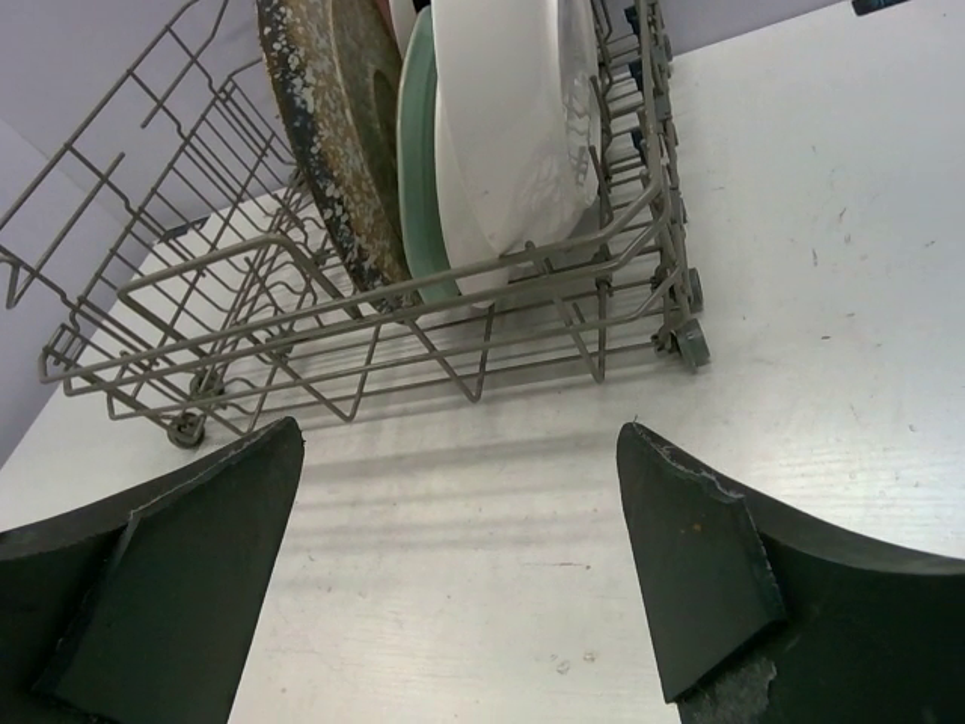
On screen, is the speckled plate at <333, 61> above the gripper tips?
Yes.

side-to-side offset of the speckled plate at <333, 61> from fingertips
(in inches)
Left by 2.9 in.

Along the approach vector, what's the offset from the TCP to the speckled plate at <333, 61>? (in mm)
234 mm.

